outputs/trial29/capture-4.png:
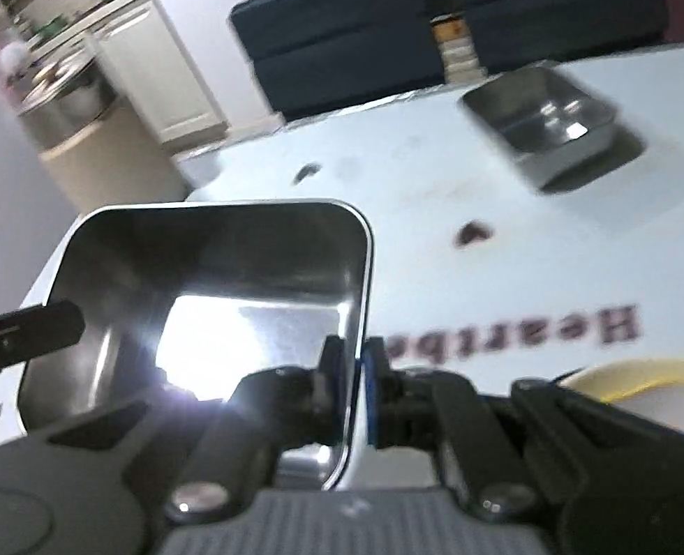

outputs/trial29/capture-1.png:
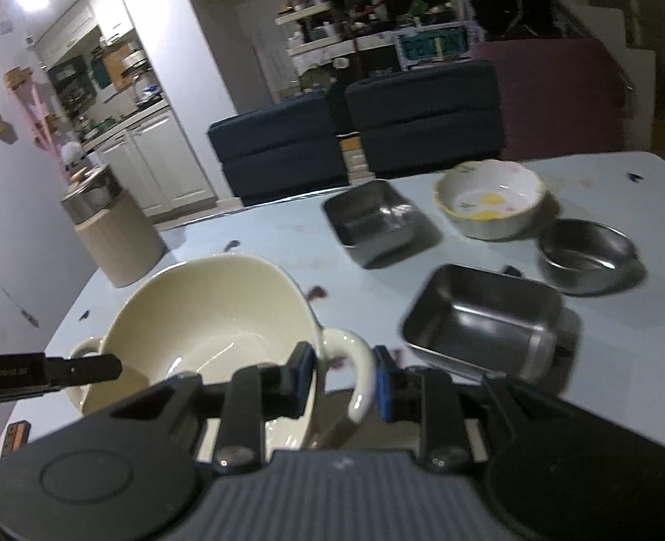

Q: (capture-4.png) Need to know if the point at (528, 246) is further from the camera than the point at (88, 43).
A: no
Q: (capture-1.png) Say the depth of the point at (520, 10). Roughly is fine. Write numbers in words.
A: one hundred twenty-eight centimetres
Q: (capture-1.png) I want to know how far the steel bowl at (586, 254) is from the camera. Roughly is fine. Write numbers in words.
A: thirty-three centimetres
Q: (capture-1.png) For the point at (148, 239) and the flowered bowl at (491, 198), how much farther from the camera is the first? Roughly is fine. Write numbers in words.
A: eighteen centimetres
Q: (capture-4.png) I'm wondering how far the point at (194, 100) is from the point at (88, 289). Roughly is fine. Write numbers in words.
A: two hundred fifty-eight centimetres
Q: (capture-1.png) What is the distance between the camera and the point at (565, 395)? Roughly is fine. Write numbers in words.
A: twenty-five centimetres
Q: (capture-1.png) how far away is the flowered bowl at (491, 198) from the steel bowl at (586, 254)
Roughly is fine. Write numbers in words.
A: seventeen centimetres
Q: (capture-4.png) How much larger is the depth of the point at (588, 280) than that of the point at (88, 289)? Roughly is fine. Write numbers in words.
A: thirteen centimetres
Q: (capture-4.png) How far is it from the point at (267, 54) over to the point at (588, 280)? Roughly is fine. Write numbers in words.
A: eighty-four centimetres
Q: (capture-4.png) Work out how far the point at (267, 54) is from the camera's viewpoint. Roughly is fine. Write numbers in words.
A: ninety-seven centimetres
